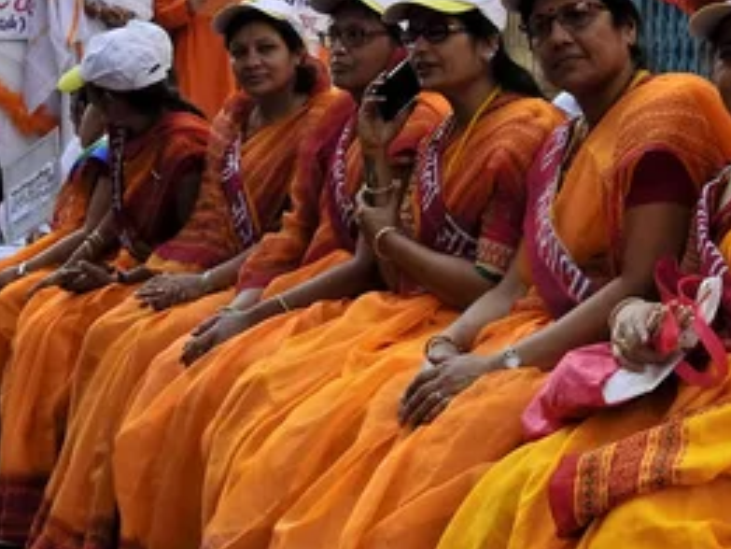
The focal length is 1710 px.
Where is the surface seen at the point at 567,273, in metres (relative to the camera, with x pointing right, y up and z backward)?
(0.42, 0.00, -3.55)

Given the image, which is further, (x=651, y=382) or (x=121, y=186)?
(x=121, y=186)

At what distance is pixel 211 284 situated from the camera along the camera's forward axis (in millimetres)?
5119

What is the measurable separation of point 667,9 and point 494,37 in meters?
5.98

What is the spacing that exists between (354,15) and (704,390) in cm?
223

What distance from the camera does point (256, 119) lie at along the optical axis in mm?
5415

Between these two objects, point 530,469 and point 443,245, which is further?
point 443,245

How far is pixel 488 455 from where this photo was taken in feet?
10.3

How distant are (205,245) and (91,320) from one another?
1.53 feet

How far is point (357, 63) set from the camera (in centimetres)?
475

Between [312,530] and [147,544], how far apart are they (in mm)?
894

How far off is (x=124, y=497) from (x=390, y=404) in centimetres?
89

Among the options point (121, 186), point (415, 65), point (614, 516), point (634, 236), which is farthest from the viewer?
point (121, 186)

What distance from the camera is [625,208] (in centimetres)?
344

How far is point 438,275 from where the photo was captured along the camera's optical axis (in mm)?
4063

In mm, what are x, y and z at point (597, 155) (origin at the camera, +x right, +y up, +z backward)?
(486, 249, -3560)

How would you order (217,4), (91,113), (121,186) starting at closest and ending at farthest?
(121,186), (91,113), (217,4)

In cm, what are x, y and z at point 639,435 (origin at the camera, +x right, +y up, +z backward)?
(43, -25, -267)

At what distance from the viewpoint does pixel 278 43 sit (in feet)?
16.8

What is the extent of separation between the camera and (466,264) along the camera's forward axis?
4.03 m

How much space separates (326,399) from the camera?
3.64m

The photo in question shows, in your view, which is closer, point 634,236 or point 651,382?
point 651,382

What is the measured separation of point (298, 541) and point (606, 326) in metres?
0.76
